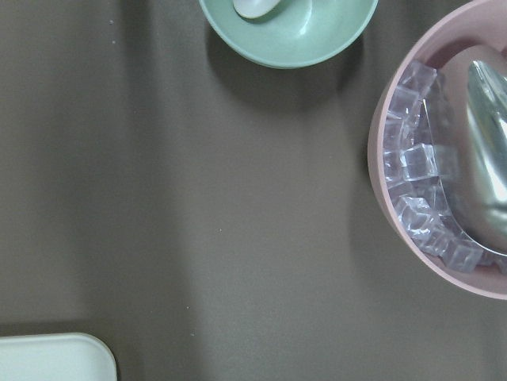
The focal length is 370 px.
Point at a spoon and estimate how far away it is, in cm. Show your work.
Location: (467, 127)
Edges: (466, 48), (466, 233)
Apparent span = 233 − 48 = 185 px
Physical span ≈ 13.2 cm
Distance from the camera = focal length × physical span ÷ apparent span = 370 × 13.2 ÷ 185 = 26.4 cm
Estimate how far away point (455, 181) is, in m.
0.260
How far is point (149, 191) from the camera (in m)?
0.319
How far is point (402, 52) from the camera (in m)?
0.324
